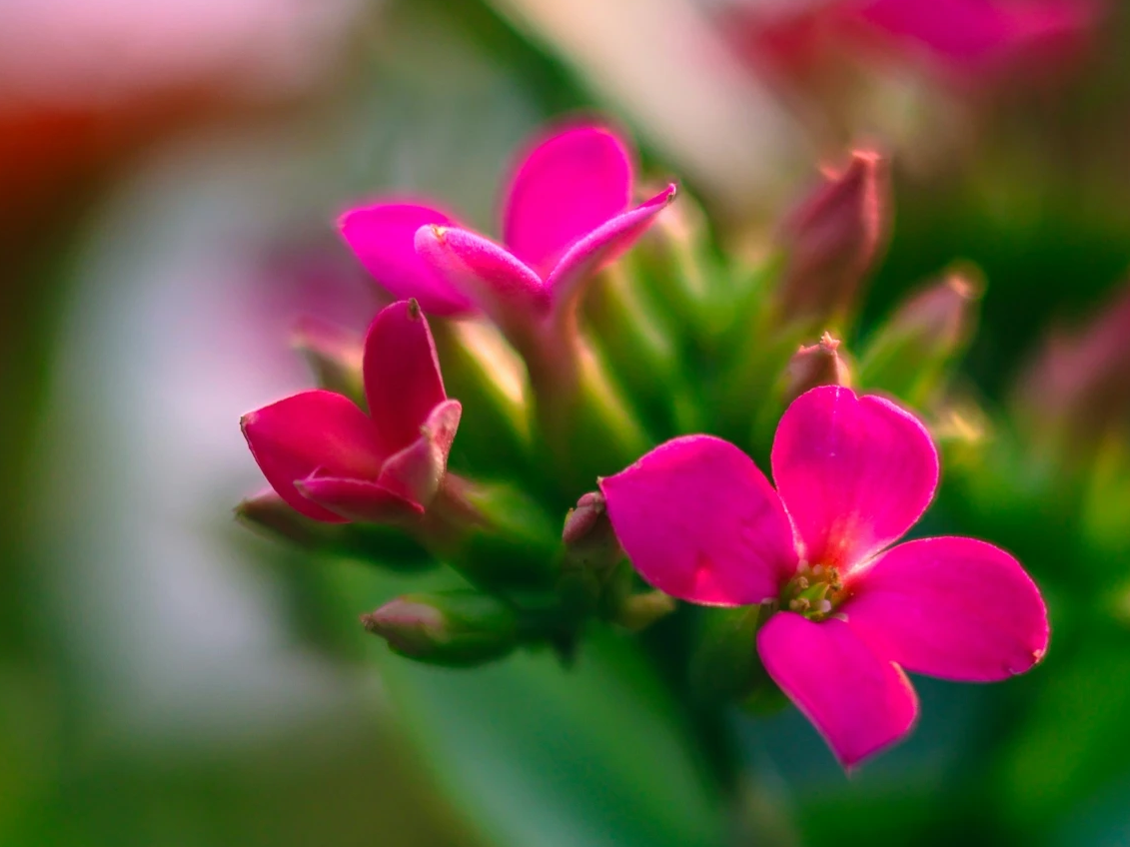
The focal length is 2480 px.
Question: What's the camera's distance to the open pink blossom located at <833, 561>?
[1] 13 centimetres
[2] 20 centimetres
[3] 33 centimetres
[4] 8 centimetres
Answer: 4

